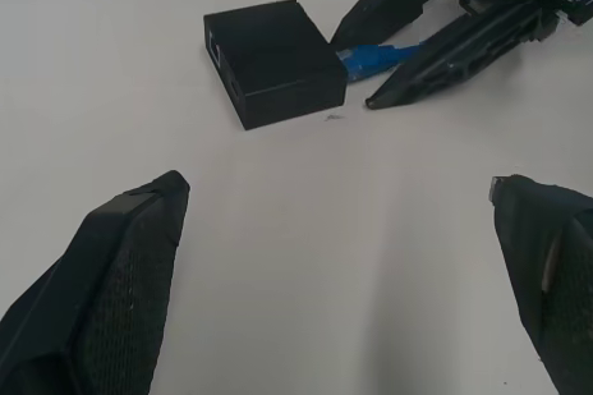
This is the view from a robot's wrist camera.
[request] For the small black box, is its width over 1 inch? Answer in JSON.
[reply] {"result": true}
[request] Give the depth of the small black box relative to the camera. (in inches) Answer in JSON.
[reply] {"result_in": 7.6}
